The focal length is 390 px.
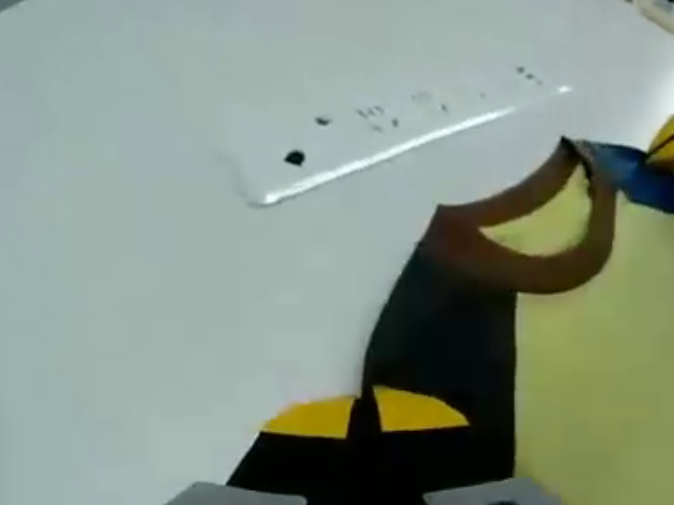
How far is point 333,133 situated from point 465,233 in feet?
0.292

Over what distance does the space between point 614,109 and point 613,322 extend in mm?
241

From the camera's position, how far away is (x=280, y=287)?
148mm

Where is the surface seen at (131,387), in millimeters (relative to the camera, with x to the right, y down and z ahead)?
(-74, 50, 118)

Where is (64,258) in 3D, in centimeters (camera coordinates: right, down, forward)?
(-12.3, 0.6, 14.3)

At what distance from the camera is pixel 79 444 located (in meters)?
0.103

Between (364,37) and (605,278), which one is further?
(364,37)

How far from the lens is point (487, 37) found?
1.025 feet

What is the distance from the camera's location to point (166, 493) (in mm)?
100

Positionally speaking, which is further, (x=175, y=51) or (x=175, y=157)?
(x=175, y=51)

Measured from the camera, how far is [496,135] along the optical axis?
0.216m

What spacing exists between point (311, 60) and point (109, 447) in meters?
0.253

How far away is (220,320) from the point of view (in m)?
0.137

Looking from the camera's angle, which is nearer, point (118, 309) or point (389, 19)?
point (118, 309)

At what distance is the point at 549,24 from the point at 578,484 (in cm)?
51.0

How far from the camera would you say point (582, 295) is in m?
0.151

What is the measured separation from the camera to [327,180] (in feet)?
0.594

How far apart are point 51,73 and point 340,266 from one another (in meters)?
0.289

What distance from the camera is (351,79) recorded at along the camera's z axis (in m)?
0.235

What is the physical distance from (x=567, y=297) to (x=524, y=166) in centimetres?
8.8

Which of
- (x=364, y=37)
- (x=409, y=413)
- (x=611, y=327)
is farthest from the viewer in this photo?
(x=364, y=37)

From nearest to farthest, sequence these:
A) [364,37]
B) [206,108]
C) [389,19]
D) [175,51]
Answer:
1. [206,108]
2. [175,51]
3. [364,37]
4. [389,19]

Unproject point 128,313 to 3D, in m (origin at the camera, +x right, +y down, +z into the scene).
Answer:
(-0.081, 0.025, 0.134)
